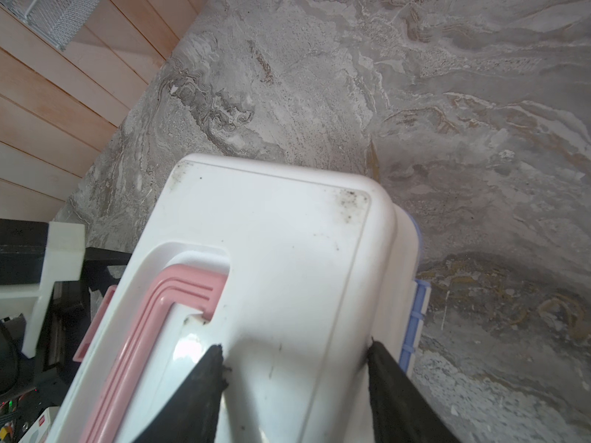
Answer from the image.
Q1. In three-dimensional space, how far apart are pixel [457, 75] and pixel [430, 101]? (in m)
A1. Just about 0.032 m.

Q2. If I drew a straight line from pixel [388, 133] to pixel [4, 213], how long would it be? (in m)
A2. Straight line: 0.746 m.

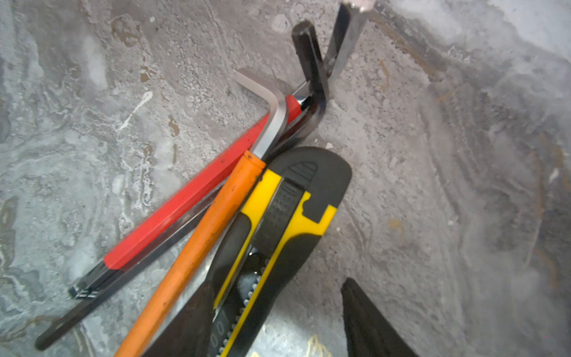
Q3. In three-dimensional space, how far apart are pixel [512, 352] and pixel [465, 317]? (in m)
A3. Just about 0.025 m.

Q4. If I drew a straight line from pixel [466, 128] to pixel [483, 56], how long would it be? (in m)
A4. Straight line: 0.037 m.

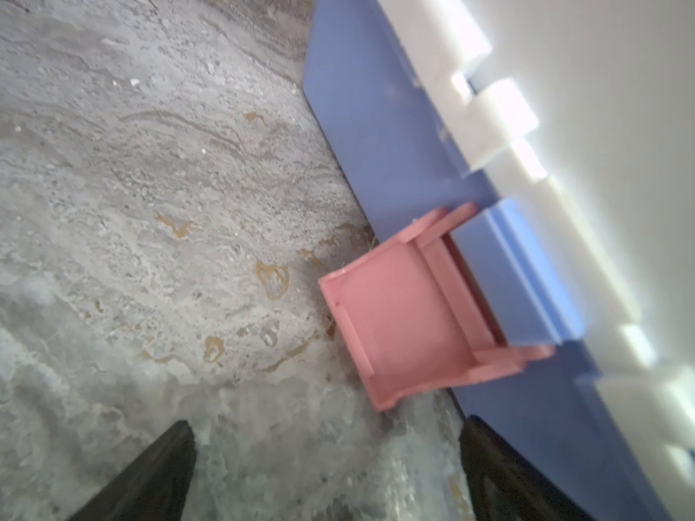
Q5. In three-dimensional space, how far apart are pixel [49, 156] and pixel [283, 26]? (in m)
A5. Just about 0.128 m.

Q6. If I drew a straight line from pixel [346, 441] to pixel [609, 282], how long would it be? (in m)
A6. Straight line: 0.094 m.

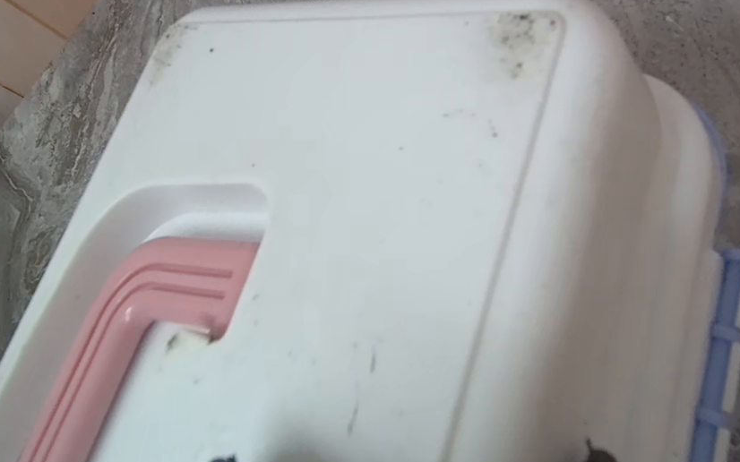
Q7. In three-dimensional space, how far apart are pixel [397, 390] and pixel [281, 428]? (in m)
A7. Just about 0.022 m.

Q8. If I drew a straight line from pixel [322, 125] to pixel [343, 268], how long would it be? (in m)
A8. Straight line: 0.030 m.

